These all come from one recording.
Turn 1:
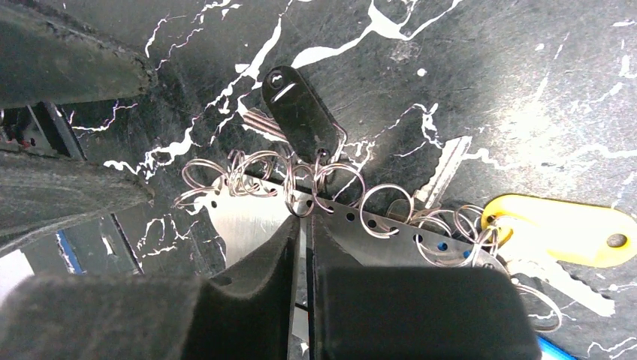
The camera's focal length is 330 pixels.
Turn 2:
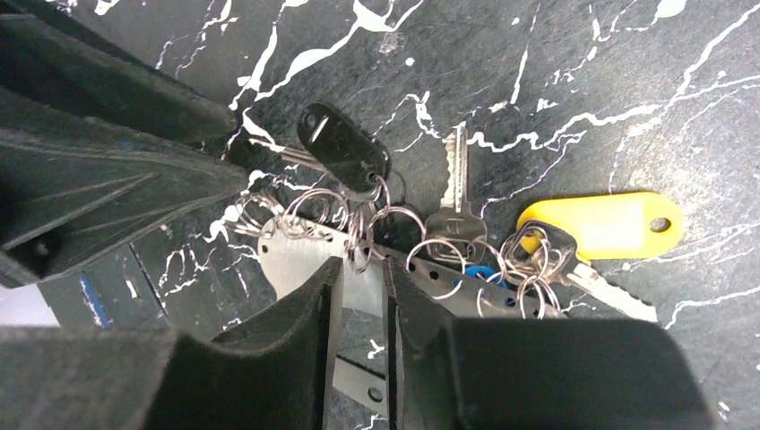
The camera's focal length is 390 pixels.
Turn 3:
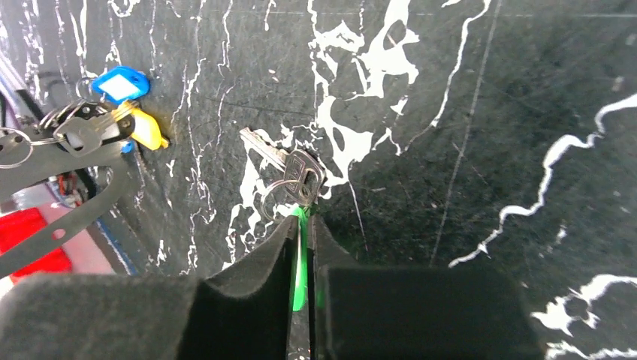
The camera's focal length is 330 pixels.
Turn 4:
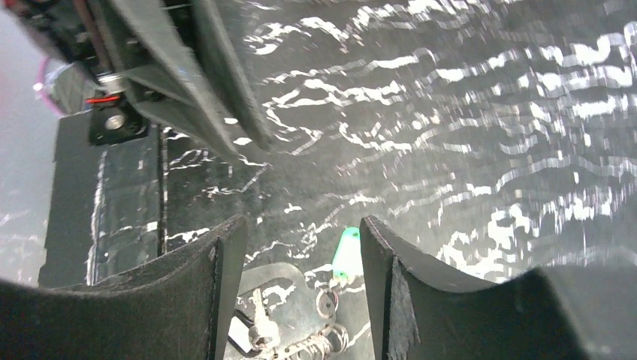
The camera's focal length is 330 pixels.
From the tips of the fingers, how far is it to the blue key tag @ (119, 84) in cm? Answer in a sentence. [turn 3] It's 15.8 cm.
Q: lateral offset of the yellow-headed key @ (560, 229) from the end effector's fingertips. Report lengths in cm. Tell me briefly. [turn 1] 9.6 cm right or so.
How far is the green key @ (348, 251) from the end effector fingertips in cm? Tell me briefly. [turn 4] roughly 16.7 cm
